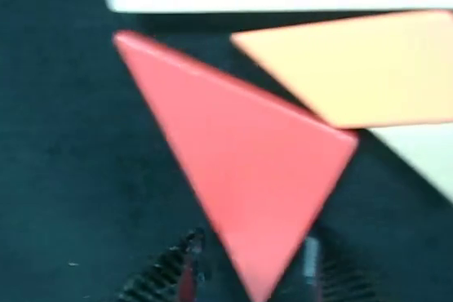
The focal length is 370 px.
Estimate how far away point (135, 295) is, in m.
0.095
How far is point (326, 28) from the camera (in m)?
0.090
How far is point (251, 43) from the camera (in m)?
0.096
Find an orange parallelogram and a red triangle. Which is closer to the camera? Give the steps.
Orange parallelogram: pixel (384, 67), depth ≈ 9.1 cm
Red triangle: pixel (245, 177), depth ≈ 11.3 cm
Comparison: 9.1 < 11.3
Closer: orange parallelogram
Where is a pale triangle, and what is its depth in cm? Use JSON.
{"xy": [450, 160], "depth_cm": 10.1}
